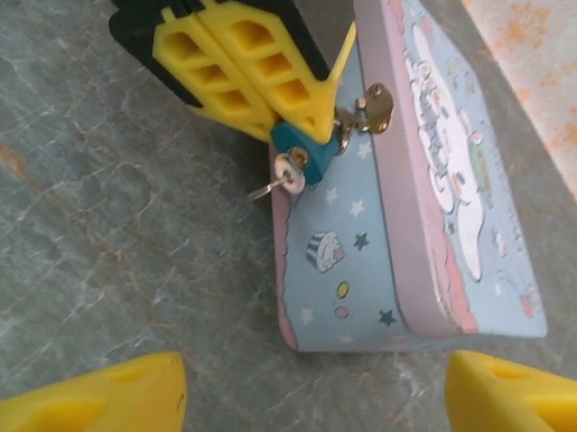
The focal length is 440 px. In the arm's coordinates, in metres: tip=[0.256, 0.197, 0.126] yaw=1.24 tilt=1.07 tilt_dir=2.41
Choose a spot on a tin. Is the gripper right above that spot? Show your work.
Tin: at (445, 178)
Spot straight below the gripper: (154, 403)
Error right in the image: about 0.077 m
Error up in the image: about 0.084 m
Image right, in the arm's axes = (cos(yaw), sin(yaw)) = (cos(1.24), sin(1.24)) = (0.325, 0.946)
Image up, in the arm's axes = (-sin(yaw), cos(yaw)) = (-0.946, 0.325)
Move = error right * image right + error up * image up = 0.077 * (0.325, 0.946) + 0.084 * (-0.946, 0.325) = (-0.054, 0.100) m
Target = tip + move = (0.256, 0.197) + (-0.054, 0.100) = (0.202, 0.297) m
Length of the move = sqrt((-0.054)^2 + 0.100^2) = 0.114 m
Lined up (within 0.02 m)? 0.114 >= 0.02, so no
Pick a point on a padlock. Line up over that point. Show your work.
Padlock: at (303, 144)
Spot straight below the gripper: (154, 403)
Error right in the image: about 0.009 m
Error up in the image: about 0.075 m
Image right, in the arm's axes = (cos(yaw), sin(yaw)) = (cos(1.24), sin(1.24)) = (0.325, 0.946)
Image up, in the arm's axes = (-sin(yaw), cos(yaw)) = (-0.946, 0.325)
Move = error right * image right + error up * image up = 0.009 * (0.325, 0.946) + 0.075 * (-0.946, 0.325) = (-0.068, 0.033) m
Target = tip + move = (0.256, 0.197) + (-0.068, 0.033) = (0.188, 0.230) m
Length of the move = sqrt((-0.068)^2 + 0.033^2) = 0.076 m
Lined up before the move (within 0.02 m)? 0.076 >= 0.02, so no
